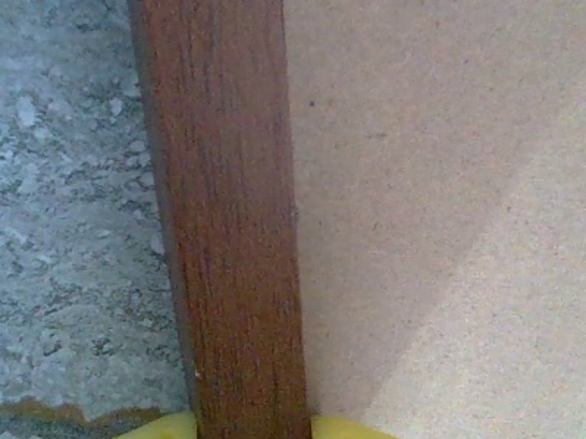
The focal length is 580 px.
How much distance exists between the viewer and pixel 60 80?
0.07 m

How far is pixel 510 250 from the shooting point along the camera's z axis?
0.332 ft

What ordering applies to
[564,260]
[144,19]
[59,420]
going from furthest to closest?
[564,260]
[59,420]
[144,19]

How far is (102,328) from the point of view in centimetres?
8.3

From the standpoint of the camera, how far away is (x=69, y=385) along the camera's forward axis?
84 millimetres

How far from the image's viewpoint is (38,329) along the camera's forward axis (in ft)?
0.26

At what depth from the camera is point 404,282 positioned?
97 mm

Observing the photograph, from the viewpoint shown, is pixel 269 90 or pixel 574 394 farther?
pixel 574 394

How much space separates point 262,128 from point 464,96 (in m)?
0.04

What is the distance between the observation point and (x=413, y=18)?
0.277 feet

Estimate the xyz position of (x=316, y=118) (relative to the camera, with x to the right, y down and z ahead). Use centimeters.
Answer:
(0.3, -1.5, 8.5)

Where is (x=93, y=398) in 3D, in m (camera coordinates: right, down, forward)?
(-0.031, 0.028, 0.086)

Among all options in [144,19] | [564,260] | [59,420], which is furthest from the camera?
[564,260]

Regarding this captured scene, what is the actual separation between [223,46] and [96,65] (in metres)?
0.02

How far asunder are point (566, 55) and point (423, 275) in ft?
0.14

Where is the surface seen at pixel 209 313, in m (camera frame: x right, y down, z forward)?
(-0.011, 0.012, 0.075)

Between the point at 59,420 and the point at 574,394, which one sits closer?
the point at 59,420

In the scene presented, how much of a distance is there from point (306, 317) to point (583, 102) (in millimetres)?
57

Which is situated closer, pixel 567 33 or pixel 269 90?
pixel 269 90

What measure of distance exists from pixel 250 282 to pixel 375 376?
37mm

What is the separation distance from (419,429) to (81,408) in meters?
0.06

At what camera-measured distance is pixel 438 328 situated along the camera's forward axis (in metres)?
0.10

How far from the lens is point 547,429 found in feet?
0.38
